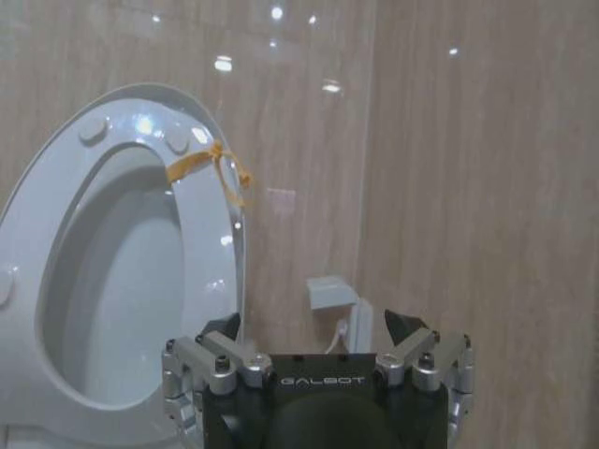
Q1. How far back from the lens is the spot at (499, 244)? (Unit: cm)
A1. It's 34.2 cm away.

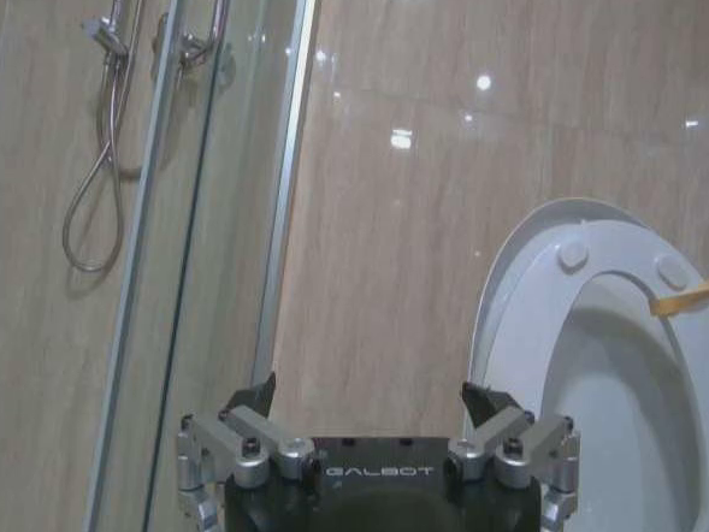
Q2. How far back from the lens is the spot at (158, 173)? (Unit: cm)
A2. It's 49.4 cm away.

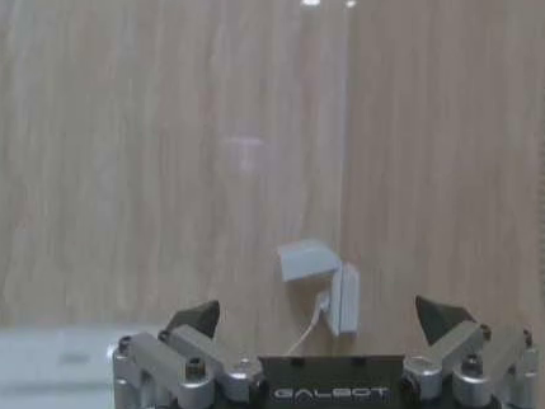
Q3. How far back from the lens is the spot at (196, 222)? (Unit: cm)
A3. It's 78.1 cm away.

